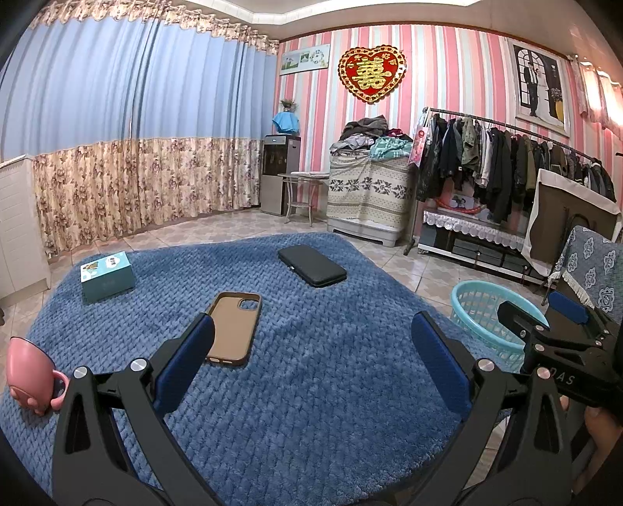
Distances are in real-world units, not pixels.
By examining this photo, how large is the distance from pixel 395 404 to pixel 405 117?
8.739 ft

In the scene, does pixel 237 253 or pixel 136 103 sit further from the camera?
pixel 136 103

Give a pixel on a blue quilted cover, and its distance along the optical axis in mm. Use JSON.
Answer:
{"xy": [311, 369], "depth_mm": 249}

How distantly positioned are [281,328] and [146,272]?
0.304m

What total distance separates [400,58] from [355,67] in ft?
1.863

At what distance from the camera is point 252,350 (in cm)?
26.5

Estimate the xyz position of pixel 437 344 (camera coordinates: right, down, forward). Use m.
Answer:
(0.050, 0.038, 0.080)

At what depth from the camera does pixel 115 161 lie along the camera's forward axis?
1.552 meters

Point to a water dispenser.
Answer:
(278, 171)

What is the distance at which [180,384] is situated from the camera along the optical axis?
0.219ft

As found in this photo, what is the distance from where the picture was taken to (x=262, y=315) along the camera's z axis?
33.9 centimetres

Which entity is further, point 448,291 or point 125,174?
point 125,174

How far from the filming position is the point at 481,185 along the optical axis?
1581 mm

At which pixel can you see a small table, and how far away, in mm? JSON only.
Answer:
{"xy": [303, 194], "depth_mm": 2926}

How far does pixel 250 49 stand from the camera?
2.294 m

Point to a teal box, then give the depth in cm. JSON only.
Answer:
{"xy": [107, 275], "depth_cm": 30.5}

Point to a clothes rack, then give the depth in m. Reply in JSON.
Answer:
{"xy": [505, 164], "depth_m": 1.369}

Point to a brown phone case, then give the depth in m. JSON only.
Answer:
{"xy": [234, 328], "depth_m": 0.297}

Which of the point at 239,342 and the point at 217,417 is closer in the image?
the point at 217,417

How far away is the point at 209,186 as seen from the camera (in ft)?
8.530

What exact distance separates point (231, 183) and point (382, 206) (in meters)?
1.844

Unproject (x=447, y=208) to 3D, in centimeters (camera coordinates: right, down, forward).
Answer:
(136.3, -39.2, 210.6)

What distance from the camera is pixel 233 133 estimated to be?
8.516ft
